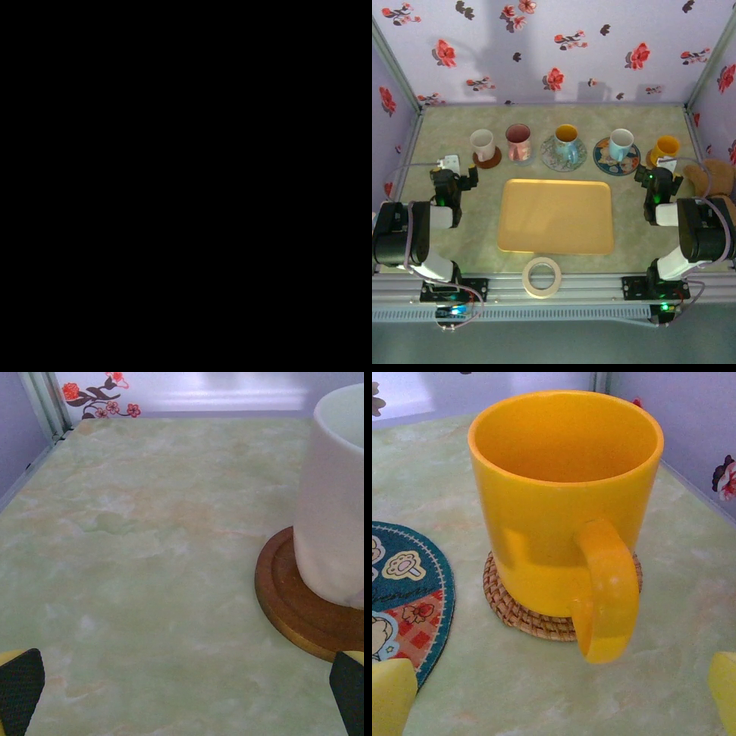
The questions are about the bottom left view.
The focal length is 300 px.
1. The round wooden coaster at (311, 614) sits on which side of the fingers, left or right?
Right
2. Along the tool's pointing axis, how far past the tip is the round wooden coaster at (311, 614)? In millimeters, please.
67 mm
